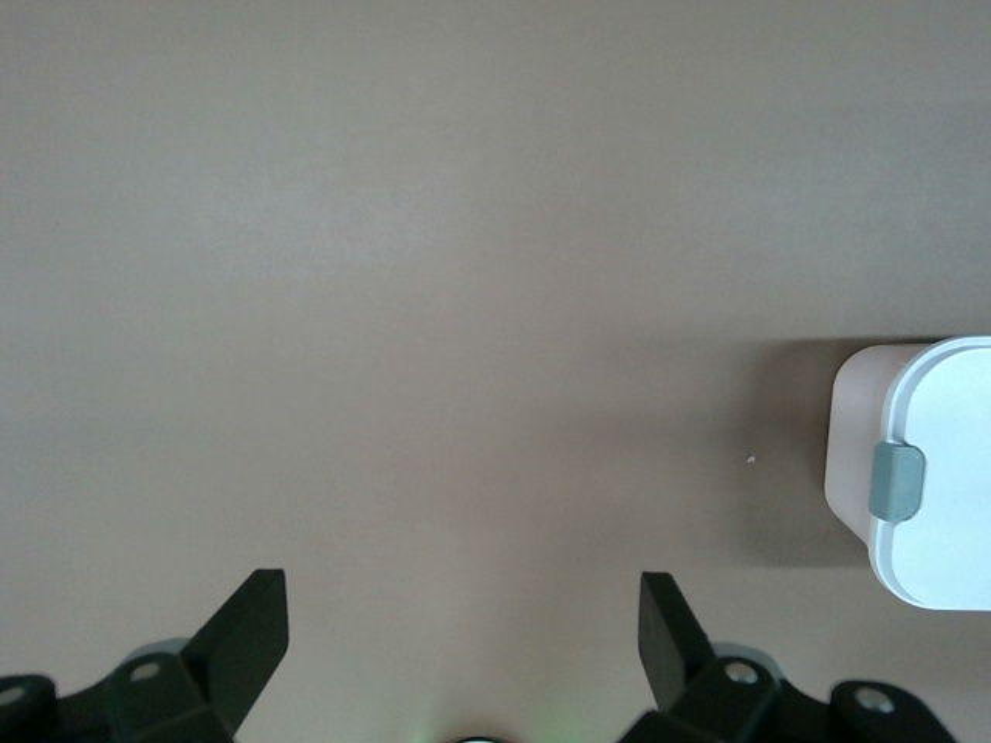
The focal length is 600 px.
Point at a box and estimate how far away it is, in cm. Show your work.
Position in the image: (923, 474)
Edges: (908, 345), (908, 601)
Size in pixels = 601 - 345 = 256 px
Physical size ≈ 21.9 cm
Distance from the camera = focal length * physical size / size in pixels = 600 * 21.9 / 256 = 51.3 cm
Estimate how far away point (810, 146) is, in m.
0.591
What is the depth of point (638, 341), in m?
0.627
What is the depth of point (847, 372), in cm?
59.5
